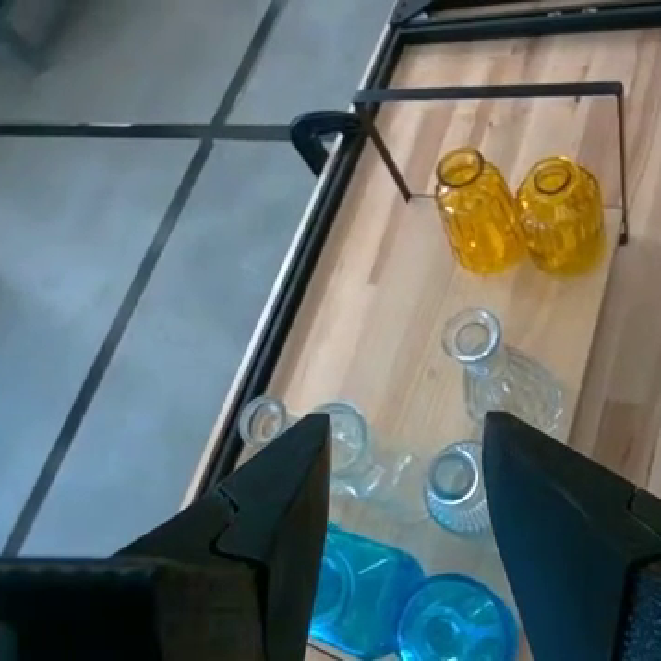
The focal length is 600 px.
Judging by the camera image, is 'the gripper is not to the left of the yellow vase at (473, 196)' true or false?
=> false
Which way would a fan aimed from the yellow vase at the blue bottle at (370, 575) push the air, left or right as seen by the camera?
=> left
